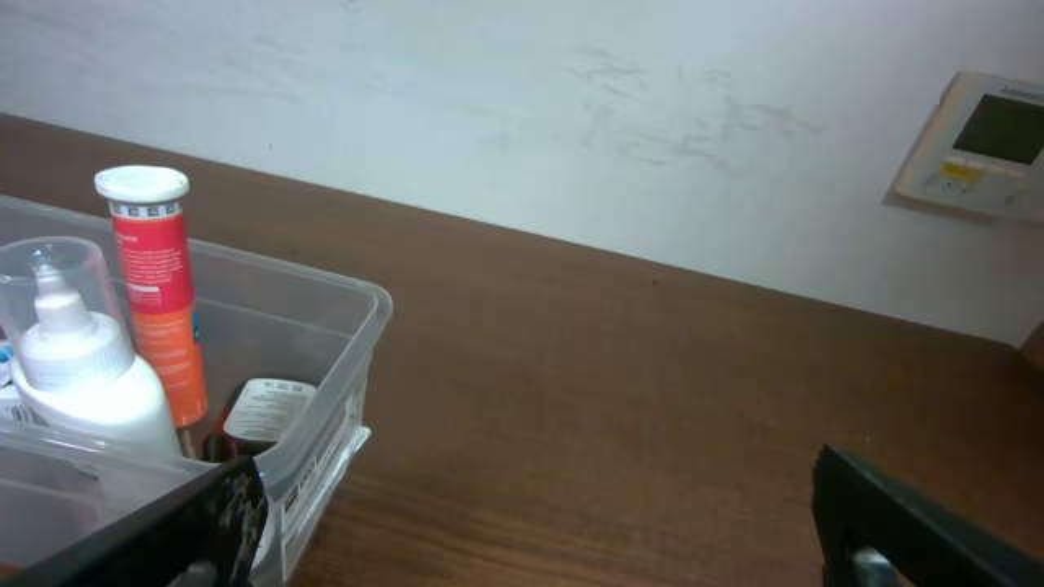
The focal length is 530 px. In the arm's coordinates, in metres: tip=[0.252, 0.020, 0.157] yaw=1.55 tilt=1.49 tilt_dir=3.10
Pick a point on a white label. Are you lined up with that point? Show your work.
White label: pixel (273, 400)
Spot straight below the gripper: below the image
Error right in the image ≈ -0.101 m
Error up in the image ≈ 0.137 m
Image right, in the arm's axes = (cos(yaw), sin(yaw)) = (cos(1.55), sin(1.55)) = (0.021, 1.000)
Image up, in the arm's axes = (-sin(yaw), cos(yaw)) = (-1.000, 0.021)
Move = error right × image right + error up × image up = -0.101 × (0.021, 1.000) + 0.137 × (-1.000, 0.021) = (-0.139, -0.098) m
Goal = tip + move = (0.252, 0.020) + (-0.139, -0.098) = (0.113, -0.078) m
Length of the move = √((-0.139)² + (-0.098)²) = 0.170 m
Lined up (within 0.02 m)? 0.170 ≥ 0.02, so no
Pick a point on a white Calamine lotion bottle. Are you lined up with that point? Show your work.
White Calamine lotion bottle: pixel (88, 385)
Spot straight below the gripper: below the image
Error right in the image ≈ -0.131 m
Error up in the image ≈ 0.069 m
Image right, in the arm's axes = (cos(yaw), sin(yaw)) = (cos(1.55), sin(1.55)) = (0.021, 1.000)
Image up, in the arm's axes = (-sin(yaw), cos(yaw)) = (-1.000, 0.021)
Move = error right × image right + error up × image up = -0.131 × (0.021, 1.000) + 0.069 × (-1.000, 0.021) = (-0.072, -0.130) m
Goal = tip + move = (0.252, 0.020) + (-0.072, -0.130) = (0.180, -0.110) m
Length of the move = √((-0.072)² + (-0.130)²) = 0.149 m
Lined up (within 0.02 m)? 0.149 ≥ 0.02, so no
